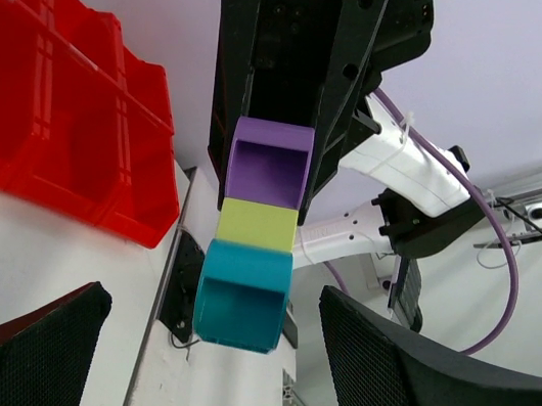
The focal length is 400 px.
If the red tray seen at 26,96 must leave the photo by the nearest side, which way does it travel, right or left?
Answer:
left
Of left or right, which half of the picture lacks the part of the red tray seen at 26,96?
Answer:
right
